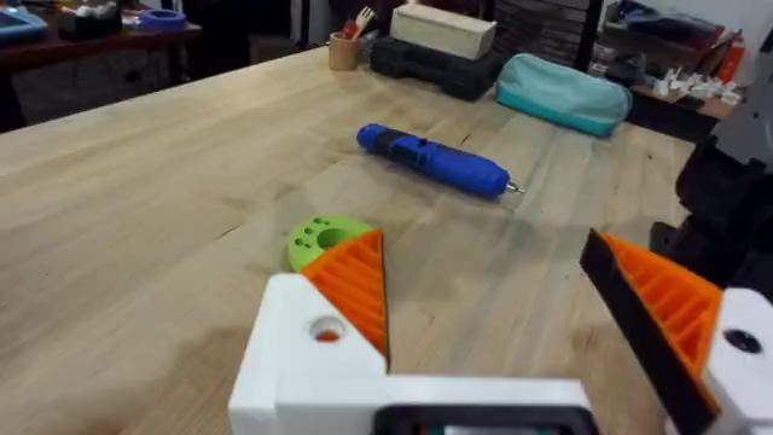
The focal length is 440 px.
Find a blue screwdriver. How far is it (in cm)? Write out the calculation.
Location: (436, 160)
Opposite edges: (430, 179), (443, 145)
Span in pixels = sqrt((443 - 430)^2 + (179 - 145)^2) = 36 px
Physical span: about 4.5 cm
Depth = focal length * physical span / span in pixels = 440 * 4.5 / 36 = 55.0 cm
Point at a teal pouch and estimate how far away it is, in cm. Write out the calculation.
Location: (562, 90)
Opposite edges: (499, 74), (625, 116)
Span in pixels = sqrt((625 - 499)^2 + (116 - 74)^2) = 133 px
Physical span: about 22.7 cm
Depth = focal length * physical span / span in pixels = 440 * 22.7 / 133 = 75.1 cm
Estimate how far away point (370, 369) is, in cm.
9.9
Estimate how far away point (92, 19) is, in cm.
122.4
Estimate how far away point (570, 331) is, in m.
0.383
